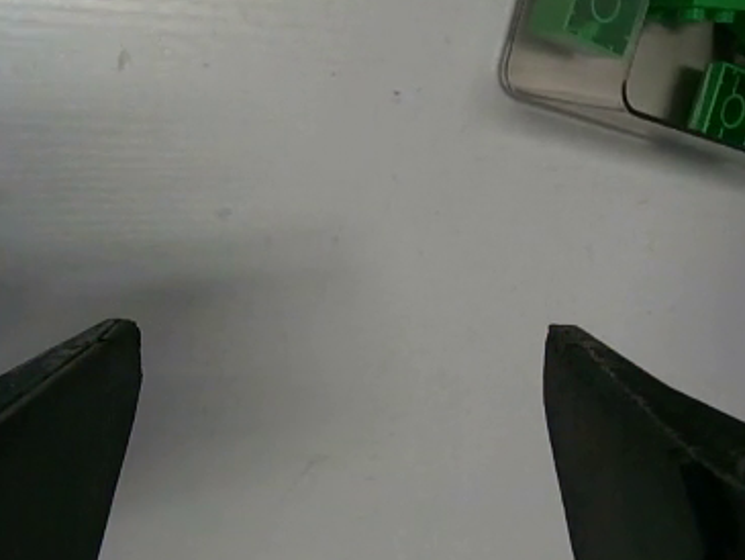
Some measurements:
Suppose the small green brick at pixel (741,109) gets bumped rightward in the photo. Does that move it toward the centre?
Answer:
no
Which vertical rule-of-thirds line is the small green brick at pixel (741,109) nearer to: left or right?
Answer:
right
